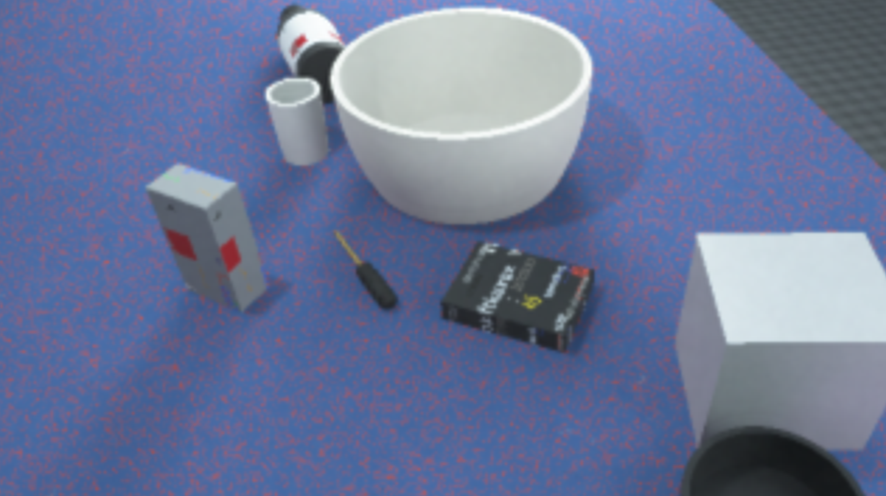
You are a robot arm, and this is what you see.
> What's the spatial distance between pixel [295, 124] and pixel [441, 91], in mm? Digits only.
135
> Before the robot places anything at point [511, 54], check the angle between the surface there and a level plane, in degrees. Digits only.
82
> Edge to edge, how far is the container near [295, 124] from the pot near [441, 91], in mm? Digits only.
22
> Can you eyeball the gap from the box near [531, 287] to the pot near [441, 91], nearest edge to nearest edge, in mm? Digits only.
31
